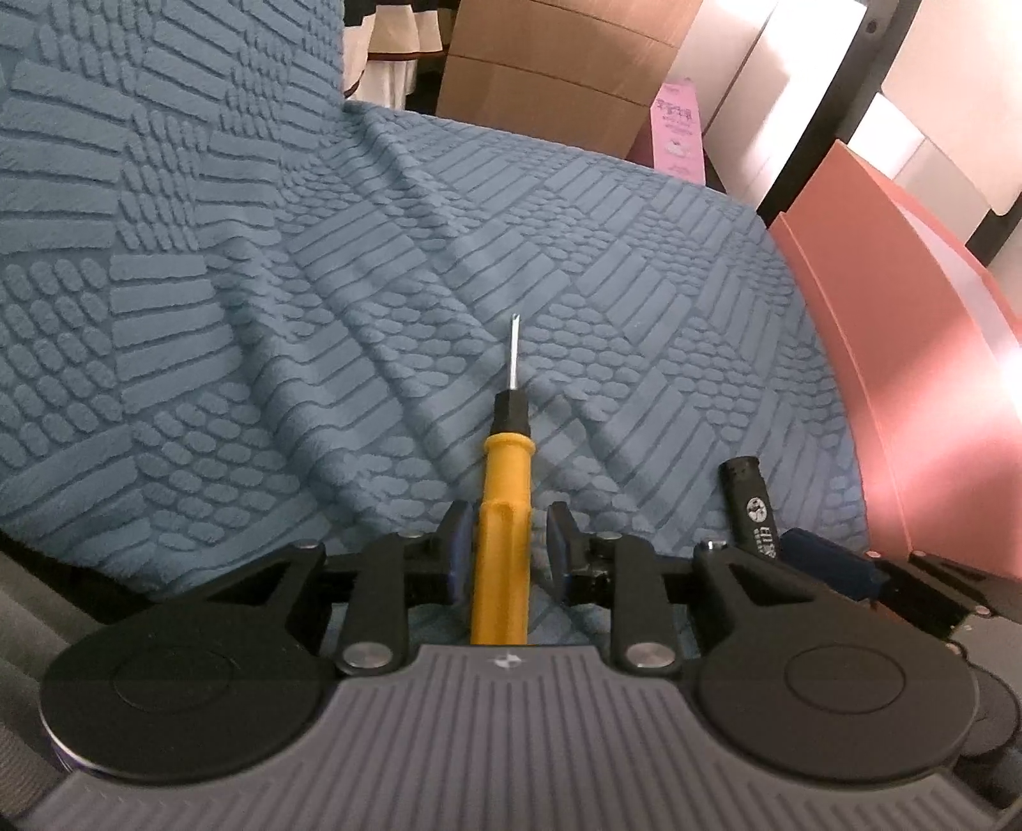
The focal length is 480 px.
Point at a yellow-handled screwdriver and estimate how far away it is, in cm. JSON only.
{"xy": [500, 511], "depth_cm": 15.5}
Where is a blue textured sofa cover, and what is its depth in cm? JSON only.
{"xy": [255, 287], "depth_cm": 19.2}
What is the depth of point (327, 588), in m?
0.089
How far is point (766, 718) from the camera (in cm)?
4.3
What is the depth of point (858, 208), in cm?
25.7
